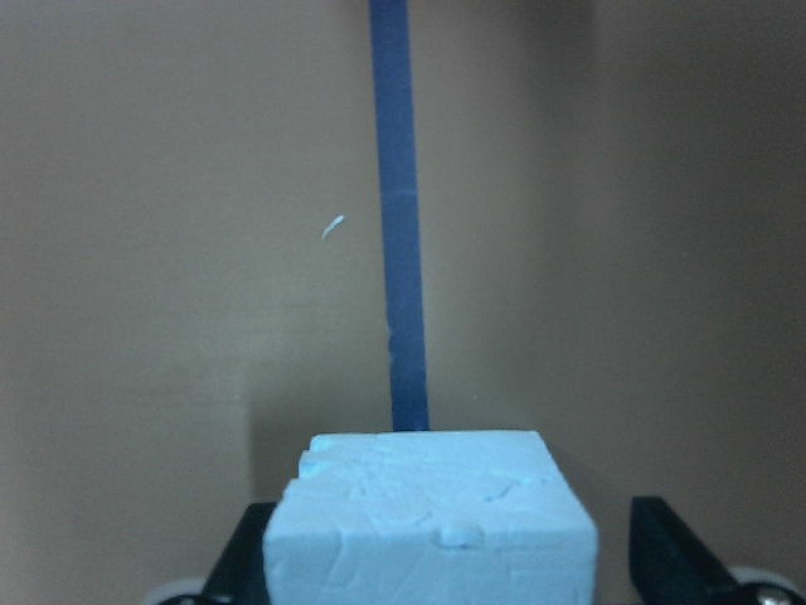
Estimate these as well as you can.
Straight-line distance, gripper fingertips to the block (mm)?
Answer:
The gap between the jaw tips and the block is about 58 mm.
